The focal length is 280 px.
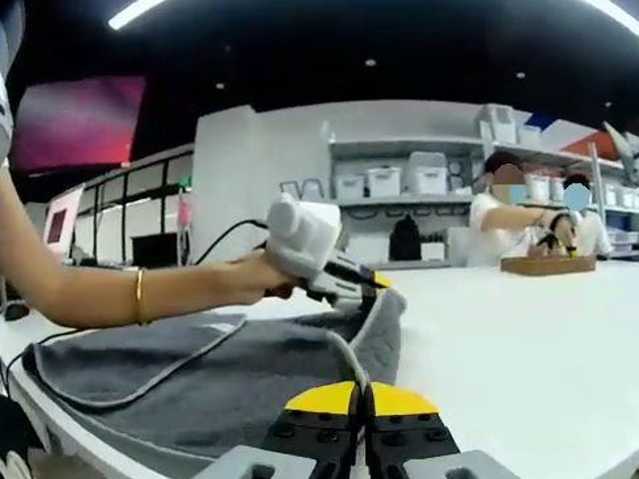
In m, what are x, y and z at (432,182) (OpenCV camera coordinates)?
(1.018, -0.533, 2.339)

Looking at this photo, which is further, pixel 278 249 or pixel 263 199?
pixel 263 199

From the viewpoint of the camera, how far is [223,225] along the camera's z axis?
2.951m

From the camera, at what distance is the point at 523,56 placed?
1.977 m

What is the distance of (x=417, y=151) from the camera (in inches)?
101.44

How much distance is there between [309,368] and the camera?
0.260 m

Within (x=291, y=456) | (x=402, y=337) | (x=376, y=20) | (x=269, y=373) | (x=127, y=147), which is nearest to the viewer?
(x=291, y=456)

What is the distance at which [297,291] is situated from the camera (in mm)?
824

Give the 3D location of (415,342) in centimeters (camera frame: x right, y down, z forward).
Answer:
(11.7, 12.7, 31.0)

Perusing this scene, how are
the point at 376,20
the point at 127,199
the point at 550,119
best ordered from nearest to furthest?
1. the point at 376,20
2. the point at 550,119
3. the point at 127,199

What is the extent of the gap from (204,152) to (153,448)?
133.56 inches

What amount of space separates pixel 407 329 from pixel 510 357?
0.169 metres

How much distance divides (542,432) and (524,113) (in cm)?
416.0

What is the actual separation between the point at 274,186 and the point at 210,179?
788 millimetres

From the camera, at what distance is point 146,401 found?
0.171 m

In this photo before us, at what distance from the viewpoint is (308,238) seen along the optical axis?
0.908ft

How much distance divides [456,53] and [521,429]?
331.1 cm

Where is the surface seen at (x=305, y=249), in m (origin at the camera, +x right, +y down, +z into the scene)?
(-0.014, 0.010, 0.281)

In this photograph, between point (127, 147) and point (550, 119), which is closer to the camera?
point (127, 147)

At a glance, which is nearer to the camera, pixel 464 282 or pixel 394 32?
pixel 464 282

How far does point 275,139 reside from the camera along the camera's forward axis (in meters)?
3.003

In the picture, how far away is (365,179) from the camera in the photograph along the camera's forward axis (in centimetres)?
236.2

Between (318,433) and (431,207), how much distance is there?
2.957 meters
